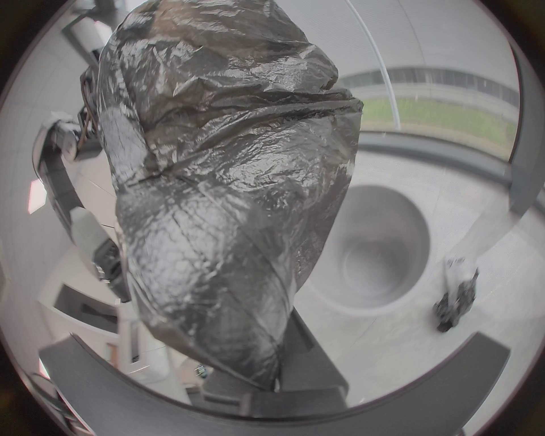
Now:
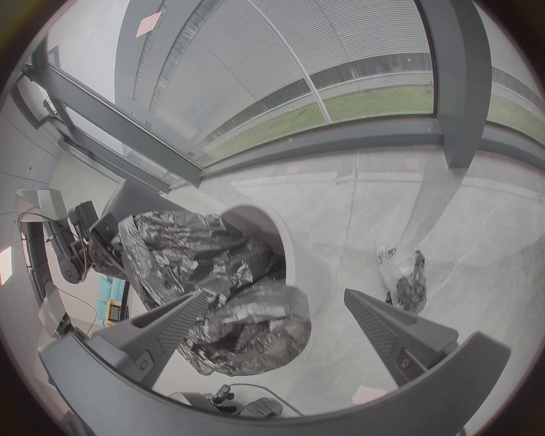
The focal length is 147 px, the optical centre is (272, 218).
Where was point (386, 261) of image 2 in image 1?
[454, 267]
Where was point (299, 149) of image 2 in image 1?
[393, 144]
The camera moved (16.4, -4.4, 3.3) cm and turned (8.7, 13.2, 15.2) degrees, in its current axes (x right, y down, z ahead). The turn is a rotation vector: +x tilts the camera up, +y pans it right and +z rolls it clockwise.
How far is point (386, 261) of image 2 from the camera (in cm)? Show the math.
In image 1: (454, 267)
Lens distortion: too large to triangulate
Depth by eye ≈ 21.9 cm
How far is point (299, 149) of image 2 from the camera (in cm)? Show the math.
In image 1: (393, 144)
Lens distortion: too large to triangulate
Depth by eye ≈ 51.7 cm
